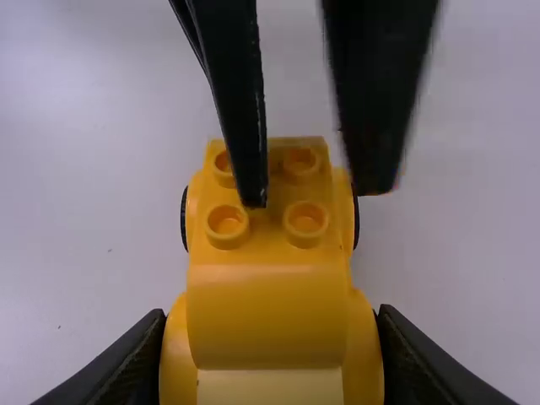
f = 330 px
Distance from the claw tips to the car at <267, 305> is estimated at 2.8 cm.
